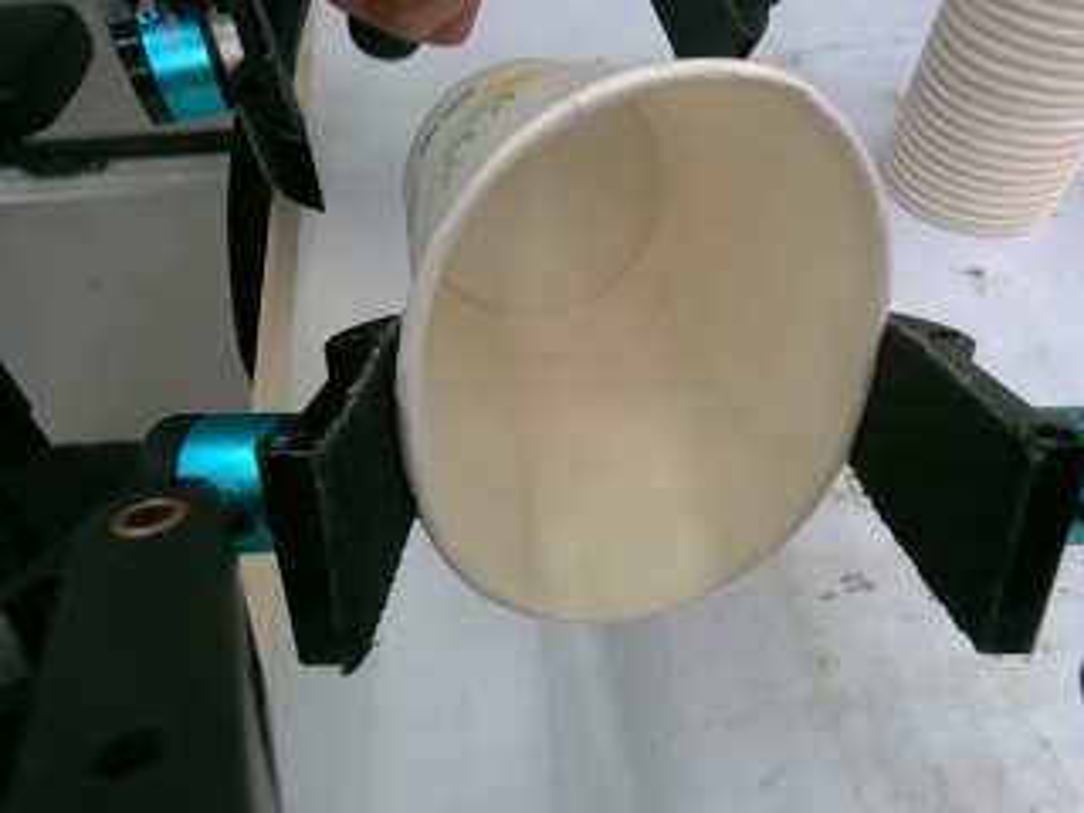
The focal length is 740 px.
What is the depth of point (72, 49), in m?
0.311
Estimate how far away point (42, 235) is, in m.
1.173
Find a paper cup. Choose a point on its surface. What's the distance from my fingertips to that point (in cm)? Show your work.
Where the fingertips would meet: at (640, 448), depth ≈ 11.2 cm
Paper cup: at (645, 316), depth ≈ 14.6 cm
Ahead = object depth − fingertip depth = 14.6 − 11.2 = 3.4 cm
Right of the fingertips ≈ 0.4 cm
Down from the fingertips ≈ -2.4 cm
Straight-line distance = √(ahead² + right² + down²) = √(3.4² + 0.4² + (-2.4)²) = 4.2 cm
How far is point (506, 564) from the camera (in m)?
0.097
